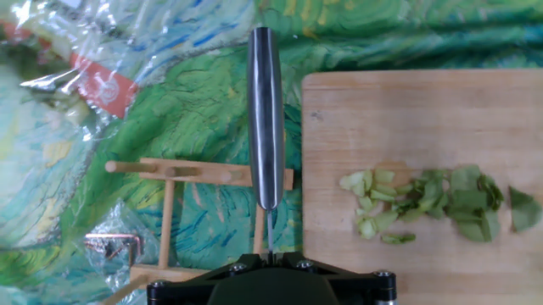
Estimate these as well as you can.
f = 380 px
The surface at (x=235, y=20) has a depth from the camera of 402 mm.
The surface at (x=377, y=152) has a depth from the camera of 383 mm.
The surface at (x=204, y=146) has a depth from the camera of 402 mm.
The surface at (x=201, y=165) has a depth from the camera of 394 mm.
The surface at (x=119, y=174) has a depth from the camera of 406 mm.
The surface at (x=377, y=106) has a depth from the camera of 384 mm.
